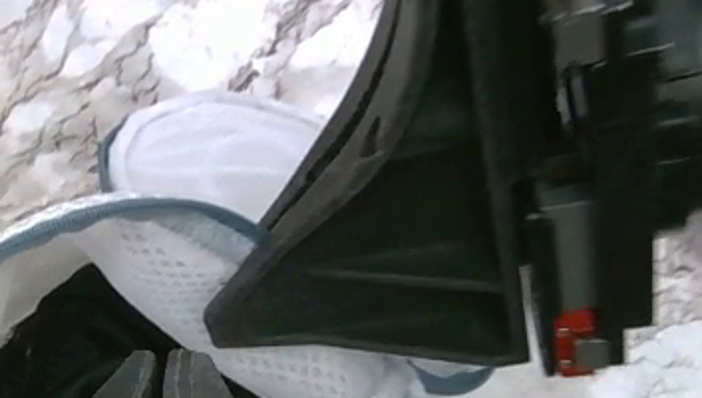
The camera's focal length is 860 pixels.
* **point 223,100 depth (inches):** 14
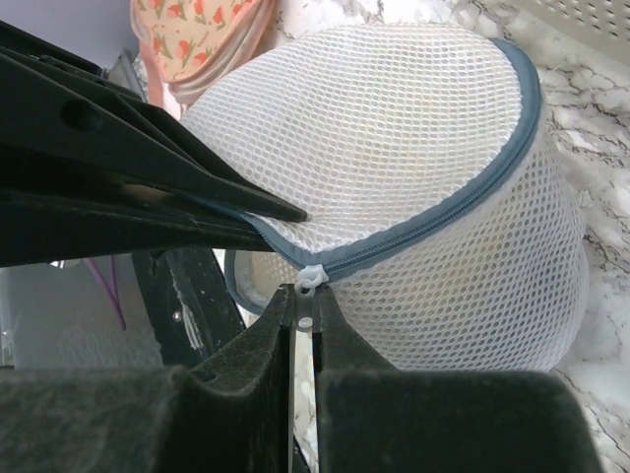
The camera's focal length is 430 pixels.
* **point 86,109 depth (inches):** 4
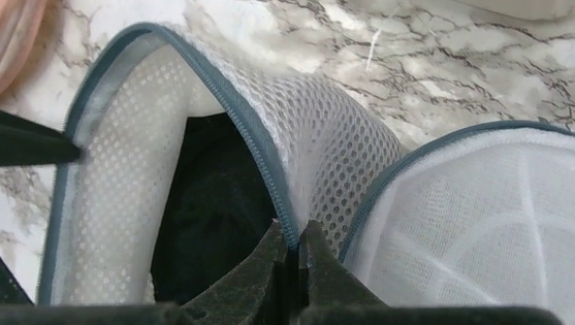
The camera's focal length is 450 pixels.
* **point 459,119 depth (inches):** 9
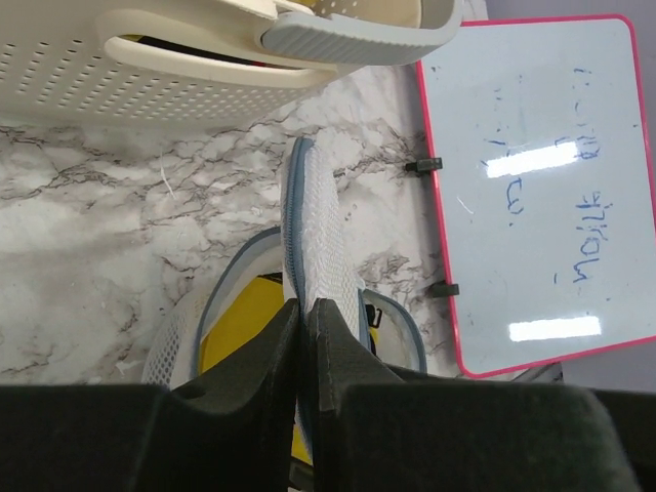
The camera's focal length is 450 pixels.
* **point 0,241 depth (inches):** 10
